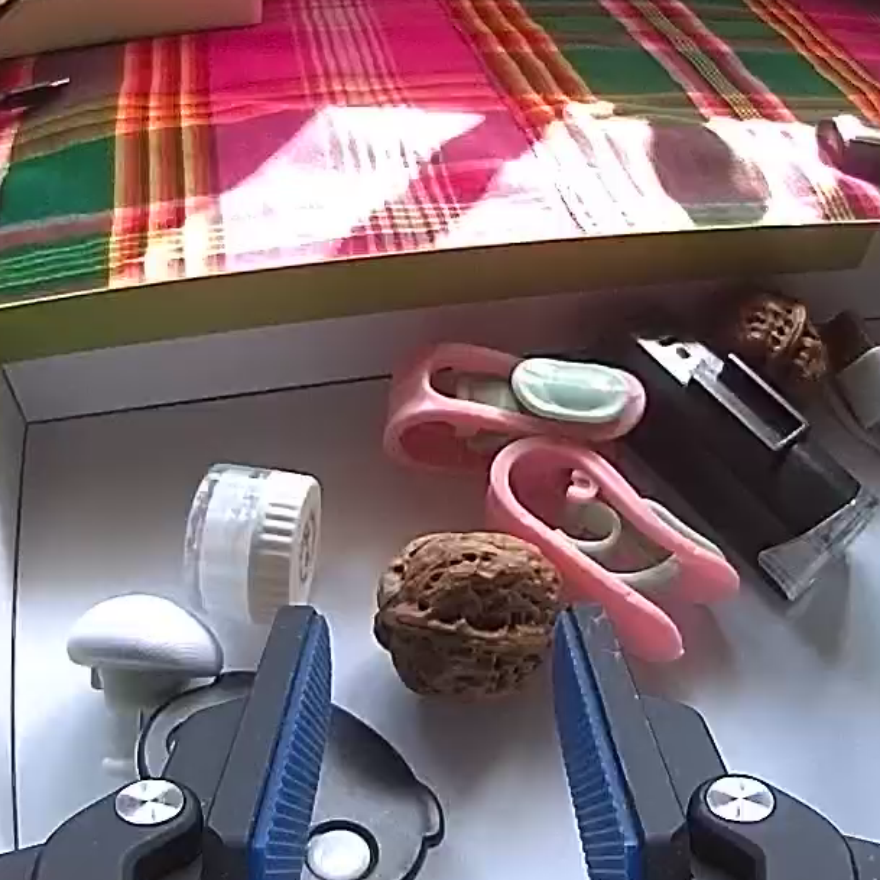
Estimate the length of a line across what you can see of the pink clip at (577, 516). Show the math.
Real size ≈ 4.0 cm
Edge pixels: (502, 450), (666, 594)
Size in pixels = √((666 − 502)² + (594 − 450)²) = 218 px
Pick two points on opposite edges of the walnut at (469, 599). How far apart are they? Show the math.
Real size ≈ 2.6 cm
Edge pixels: (469, 532), (469, 695)
Size in pixels = 695 − 532 = 163 px
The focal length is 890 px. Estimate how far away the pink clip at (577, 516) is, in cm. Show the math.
Distance from the camera = focal length × real size / size in pixels = 890 × 4.0 / 218 = 16.3 cm
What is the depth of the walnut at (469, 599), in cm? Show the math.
Distance from the camera = focal length × real size / size in pixels = 890 × 2.6 / 163 = 14.2 cm
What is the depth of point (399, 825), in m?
0.122
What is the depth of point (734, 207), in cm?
25.2
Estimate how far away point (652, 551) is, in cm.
15.9
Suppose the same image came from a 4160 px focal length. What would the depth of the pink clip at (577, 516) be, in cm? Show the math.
Distance from the camera = focal length × real size / size in pixels = 4160 × 4.0 / 218 = 76.3 cm
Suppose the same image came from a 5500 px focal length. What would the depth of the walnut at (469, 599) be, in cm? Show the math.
Distance from the camera = focal length × real size / size in pixels = 5500 × 2.6 / 163 = 87.7 cm
